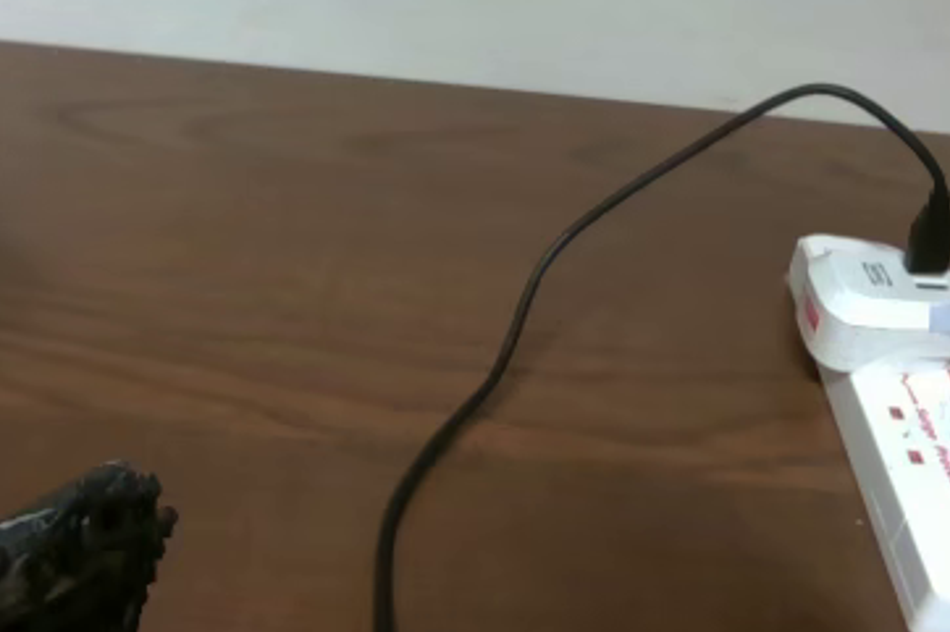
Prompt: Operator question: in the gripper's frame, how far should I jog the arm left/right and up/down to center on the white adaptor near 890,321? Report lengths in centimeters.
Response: right: 12.9 cm, down: 10.1 cm

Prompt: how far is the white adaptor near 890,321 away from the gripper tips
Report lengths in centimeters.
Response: 26.9 cm

